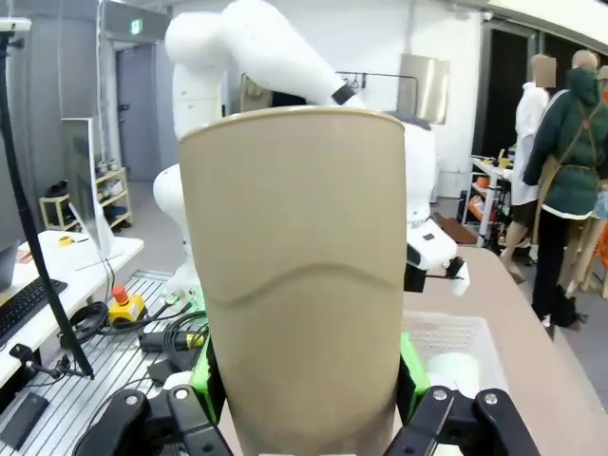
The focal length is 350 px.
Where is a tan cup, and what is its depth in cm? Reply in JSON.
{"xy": [294, 190], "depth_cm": 7.7}
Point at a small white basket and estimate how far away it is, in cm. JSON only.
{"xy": [438, 332], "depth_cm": 52.9}
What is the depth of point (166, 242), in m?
2.77
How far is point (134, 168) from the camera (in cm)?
422.8
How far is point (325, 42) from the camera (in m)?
3.33
